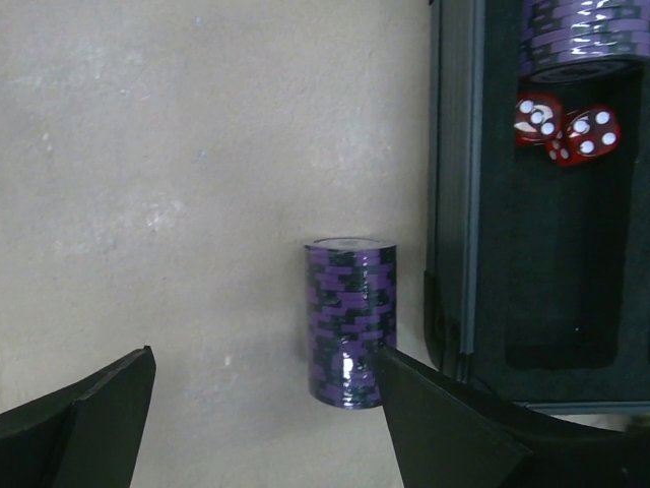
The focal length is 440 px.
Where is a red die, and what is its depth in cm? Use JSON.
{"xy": [537, 107], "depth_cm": 15.3}
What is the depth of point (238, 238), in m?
0.21
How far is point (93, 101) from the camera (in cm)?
20.1
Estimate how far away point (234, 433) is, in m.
0.23
